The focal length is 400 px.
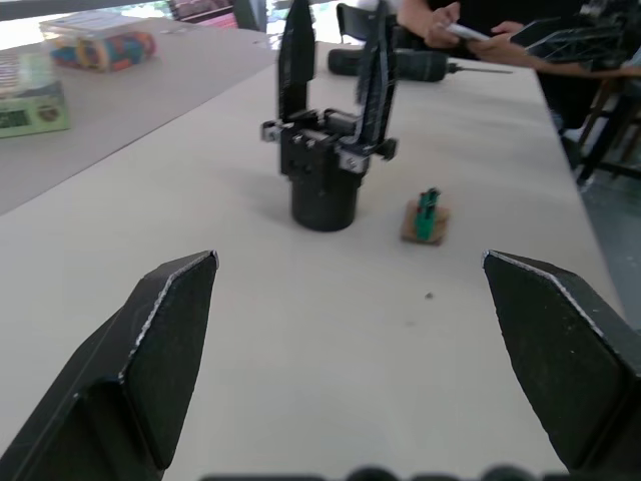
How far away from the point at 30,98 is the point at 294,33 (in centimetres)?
28.9

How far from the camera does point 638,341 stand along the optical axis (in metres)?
0.06

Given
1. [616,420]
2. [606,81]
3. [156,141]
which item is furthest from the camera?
[606,81]

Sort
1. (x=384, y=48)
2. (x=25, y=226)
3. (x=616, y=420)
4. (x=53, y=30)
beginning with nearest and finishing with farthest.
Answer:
(x=616, y=420) → (x=384, y=48) → (x=25, y=226) → (x=53, y=30)

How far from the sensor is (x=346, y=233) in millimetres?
275

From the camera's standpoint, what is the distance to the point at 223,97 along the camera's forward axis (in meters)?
0.49

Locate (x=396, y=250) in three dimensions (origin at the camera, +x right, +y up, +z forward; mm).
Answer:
(52, -10, 262)

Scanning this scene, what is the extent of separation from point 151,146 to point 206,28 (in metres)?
0.57

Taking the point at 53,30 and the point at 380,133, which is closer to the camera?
the point at 380,133

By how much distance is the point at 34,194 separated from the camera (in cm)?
30.0

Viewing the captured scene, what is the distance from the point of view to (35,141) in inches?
14.71

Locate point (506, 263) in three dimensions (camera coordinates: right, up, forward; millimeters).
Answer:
(43, -6, 89)

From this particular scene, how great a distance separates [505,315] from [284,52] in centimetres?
19.8

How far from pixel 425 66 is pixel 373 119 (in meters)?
0.41

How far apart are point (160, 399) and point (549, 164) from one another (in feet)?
1.33

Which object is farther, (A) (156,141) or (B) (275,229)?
(A) (156,141)

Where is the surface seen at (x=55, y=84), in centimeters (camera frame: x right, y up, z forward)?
(-26.7, 15.2, 40.4)

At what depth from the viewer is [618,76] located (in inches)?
32.45

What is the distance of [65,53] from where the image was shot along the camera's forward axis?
528mm

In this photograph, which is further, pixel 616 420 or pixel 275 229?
pixel 275 229

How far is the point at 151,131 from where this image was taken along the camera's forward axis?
0.41 meters

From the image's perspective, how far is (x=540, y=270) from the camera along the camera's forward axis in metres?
0.08
